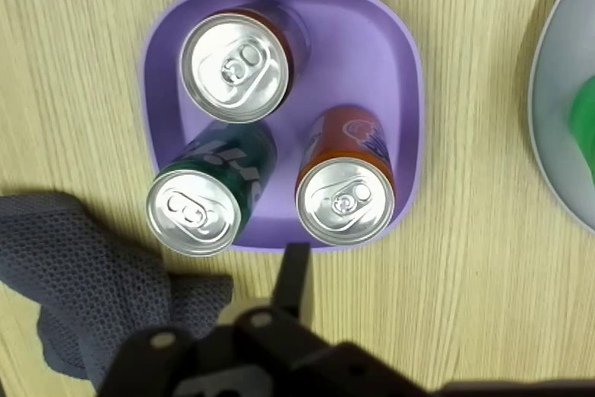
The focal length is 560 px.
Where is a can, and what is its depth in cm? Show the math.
Pixel: (343, 185)
Endpoints: (299, 175), (392, 175)
Apparent size = 392 − 299 = 93 px
Actual size ≈ 5.0 cm
Depth = focal length × actual size / apparent size = 560 × 5.0 / 93 = 30.1 cm
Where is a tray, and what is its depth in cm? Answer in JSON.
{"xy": [361, 71], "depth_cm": 37.6}
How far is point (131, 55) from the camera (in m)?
0.378
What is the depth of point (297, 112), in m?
0.389
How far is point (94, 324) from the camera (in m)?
0.389
